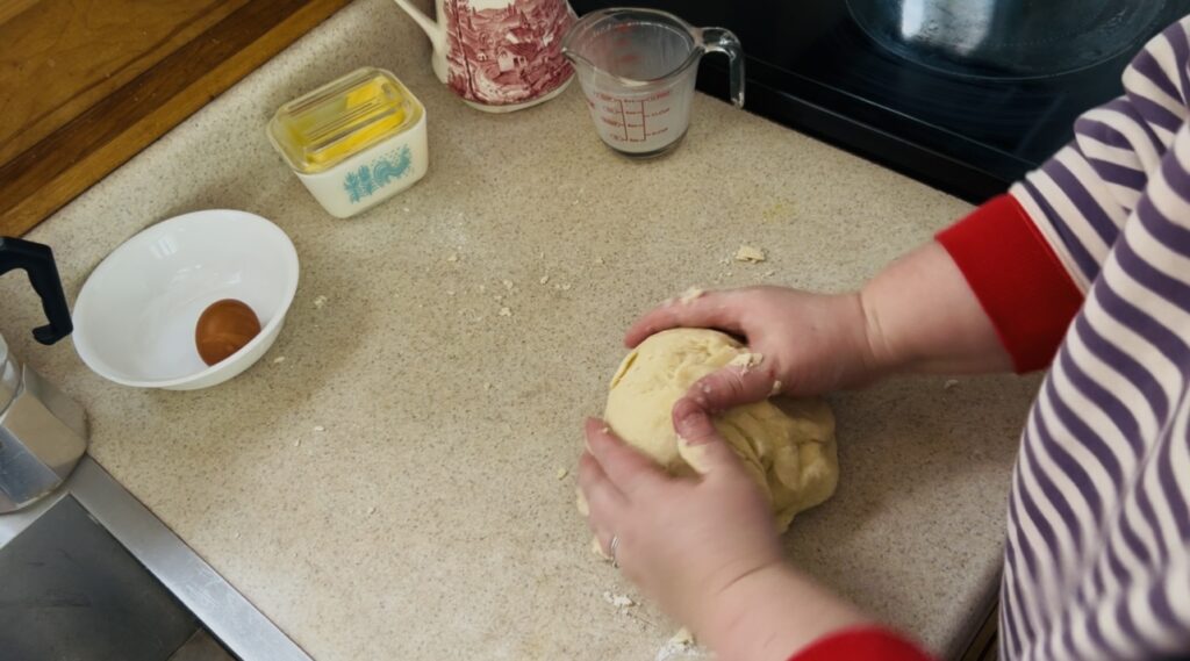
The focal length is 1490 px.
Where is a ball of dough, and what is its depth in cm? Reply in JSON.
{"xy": [746, 428], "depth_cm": 91.3}
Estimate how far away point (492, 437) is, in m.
0.985
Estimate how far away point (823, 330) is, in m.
0.933
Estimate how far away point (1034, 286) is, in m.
0.890
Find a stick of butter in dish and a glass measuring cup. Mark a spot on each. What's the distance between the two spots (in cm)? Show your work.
Stick of butter in dish: at (353, 141), depth ≈ 109.6 cm
Glass measuring cup: at (645, 74), depth ≈ 113.9 cm
Difference in the image plane ≈ 22.3 cm
Depth difference = 113.9 - 109.6 = 4.3 cm
Straight-line distance = √(difference in the image plane² + depth difference²) = √(22.3² + 4.3²) = 22.7 cm
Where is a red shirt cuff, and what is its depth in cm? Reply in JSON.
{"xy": [1013, 280], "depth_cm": 89.5}
